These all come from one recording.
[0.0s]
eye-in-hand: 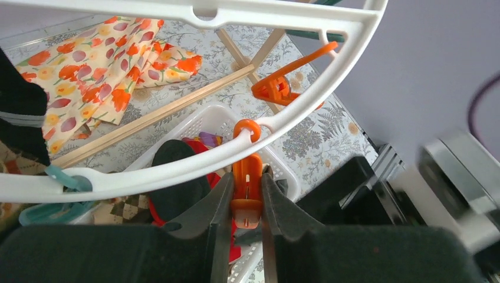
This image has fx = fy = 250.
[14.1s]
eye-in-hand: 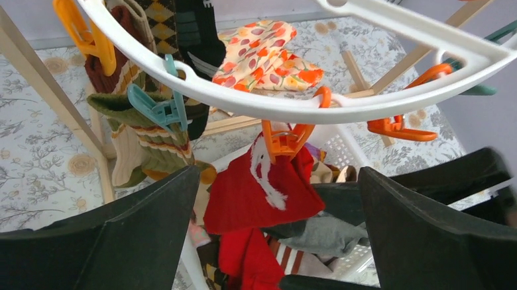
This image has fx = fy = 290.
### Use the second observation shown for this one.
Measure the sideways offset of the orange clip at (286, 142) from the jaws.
right by 0.5 cm

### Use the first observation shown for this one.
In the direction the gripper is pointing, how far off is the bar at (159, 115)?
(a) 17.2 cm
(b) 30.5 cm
(b) 30.5 cm

